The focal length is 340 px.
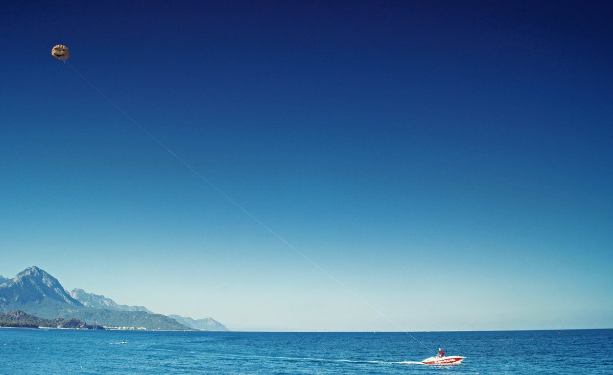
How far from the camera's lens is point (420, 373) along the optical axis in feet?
164

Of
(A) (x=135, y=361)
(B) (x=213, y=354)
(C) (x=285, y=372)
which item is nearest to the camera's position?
(C) (x=285, y=372)

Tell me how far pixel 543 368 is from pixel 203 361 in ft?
190

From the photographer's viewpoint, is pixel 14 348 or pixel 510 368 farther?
pixel 14 348

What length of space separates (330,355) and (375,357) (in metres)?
11.2

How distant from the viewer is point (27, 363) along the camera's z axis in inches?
2128

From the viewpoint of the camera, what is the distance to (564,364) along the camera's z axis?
6062 cm

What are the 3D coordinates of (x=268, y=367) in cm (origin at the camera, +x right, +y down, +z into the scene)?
(-617, 2911, 5556)

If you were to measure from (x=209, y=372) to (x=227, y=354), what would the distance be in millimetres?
31529

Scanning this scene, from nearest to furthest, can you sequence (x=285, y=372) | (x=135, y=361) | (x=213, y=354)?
(x=285, y=372) < (x=135, y=361) < (x=213, y=354)

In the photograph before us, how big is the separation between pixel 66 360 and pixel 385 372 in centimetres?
5430

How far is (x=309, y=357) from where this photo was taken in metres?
73.7

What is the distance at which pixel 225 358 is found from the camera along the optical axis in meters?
69.1

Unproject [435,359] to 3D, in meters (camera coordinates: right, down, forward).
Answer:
(22.30, 29.60, 59.00)

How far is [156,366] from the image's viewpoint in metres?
54.8

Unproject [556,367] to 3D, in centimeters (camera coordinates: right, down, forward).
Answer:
(4118, 2957, 5644)

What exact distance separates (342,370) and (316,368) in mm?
4929

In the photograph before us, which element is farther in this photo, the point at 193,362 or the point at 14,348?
the point at 14,348

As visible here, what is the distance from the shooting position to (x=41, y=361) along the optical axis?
56.4m

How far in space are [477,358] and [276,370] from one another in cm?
4477

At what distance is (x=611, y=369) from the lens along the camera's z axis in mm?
53094

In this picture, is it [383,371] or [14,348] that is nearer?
[383,371]

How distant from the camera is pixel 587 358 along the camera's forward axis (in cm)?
6875
